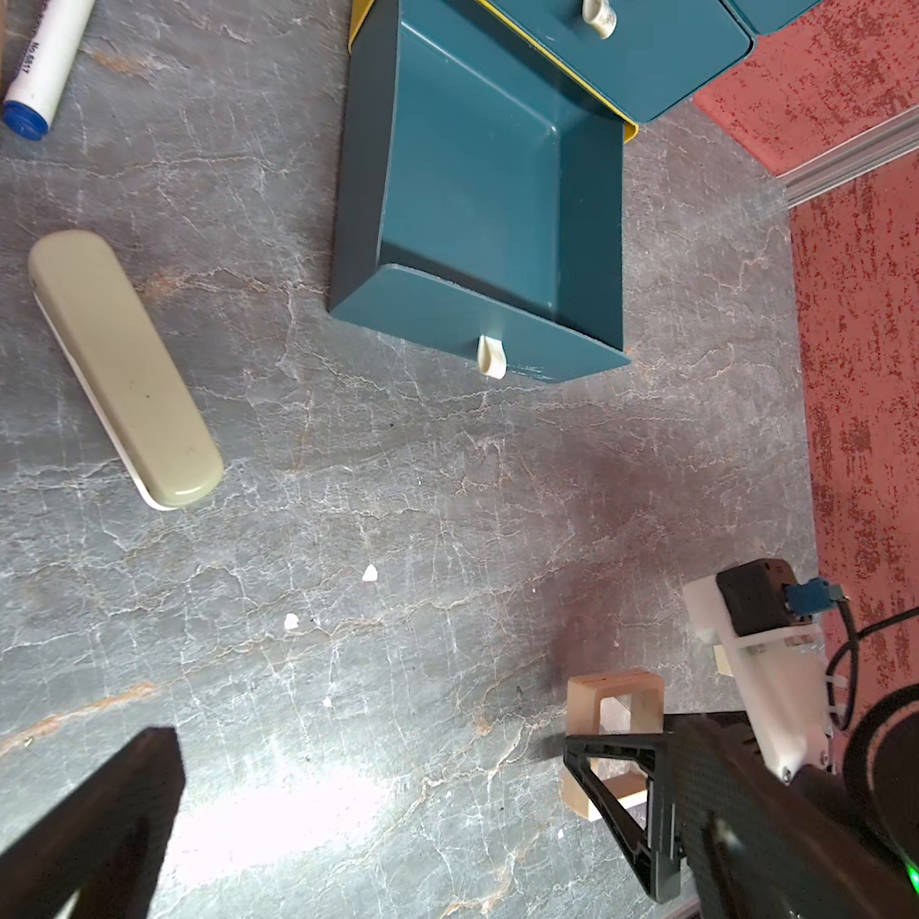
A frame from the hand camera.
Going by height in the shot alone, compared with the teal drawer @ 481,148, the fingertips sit lower.
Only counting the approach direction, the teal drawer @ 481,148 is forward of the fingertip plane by 35.5 cm.
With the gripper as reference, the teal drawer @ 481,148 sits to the right.
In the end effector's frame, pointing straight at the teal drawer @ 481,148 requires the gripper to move up.
